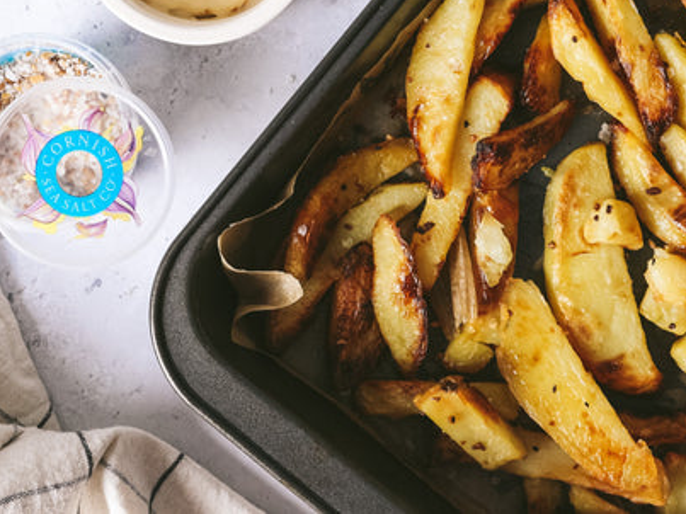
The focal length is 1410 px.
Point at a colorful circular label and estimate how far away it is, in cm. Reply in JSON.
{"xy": [53, 181], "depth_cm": 52.4}
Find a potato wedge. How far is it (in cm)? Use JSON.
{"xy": [589, 271], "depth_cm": 49.3}
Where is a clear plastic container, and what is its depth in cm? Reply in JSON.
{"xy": [77, 172], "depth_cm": 52.6}
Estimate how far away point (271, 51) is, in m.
0.541
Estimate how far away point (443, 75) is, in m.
0.488
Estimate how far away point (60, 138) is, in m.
0.522
